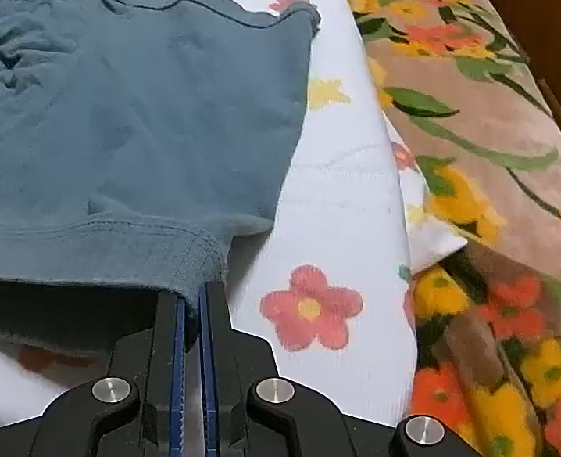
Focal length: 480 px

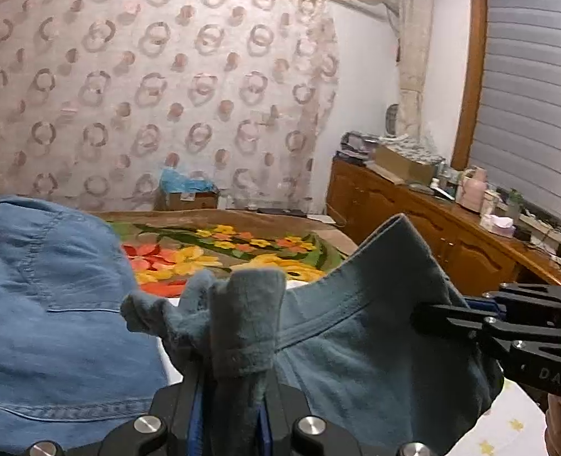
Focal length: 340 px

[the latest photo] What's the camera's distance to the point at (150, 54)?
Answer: 170.3 centimeters
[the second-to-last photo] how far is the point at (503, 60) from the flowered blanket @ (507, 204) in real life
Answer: 40.6 centimeters
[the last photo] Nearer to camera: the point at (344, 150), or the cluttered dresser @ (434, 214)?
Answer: the cluttered dresser @ (434, 214)
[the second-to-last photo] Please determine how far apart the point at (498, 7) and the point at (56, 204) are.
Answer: 212.0 centimeters
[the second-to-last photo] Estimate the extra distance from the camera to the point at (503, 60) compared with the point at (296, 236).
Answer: 63.2 centimeters
